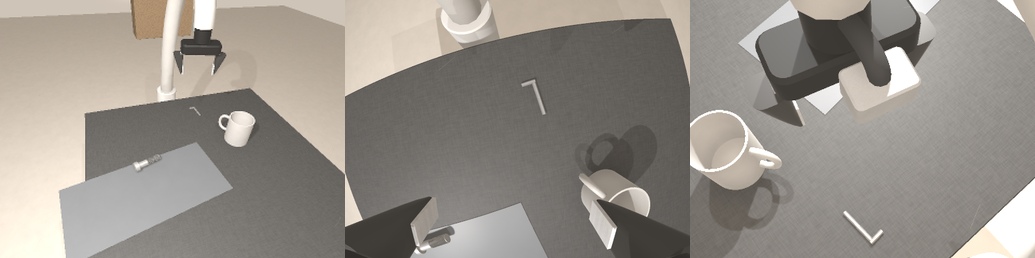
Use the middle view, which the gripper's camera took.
what is distance of the bolt at (432, 243) to the camera
(Unit: centimeters) Return JSON. -> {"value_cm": 32.7}
Can you tell how far the mug at (612, 189) is from the camera? (Unit: centimeters) Return JSON. -> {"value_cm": 25.8}
If you measured straight from the bolt at (432, 243) to the hex key at (536, 93) with a ruler, what would you get? (Unit: centimeters) Return JSON. -> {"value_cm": 33.9}
How far back is pixel (372, 23) relative to pixel (606, 163), as seen by the camera? (Unit: centimeters) Return JSON. -> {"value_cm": 54.6}
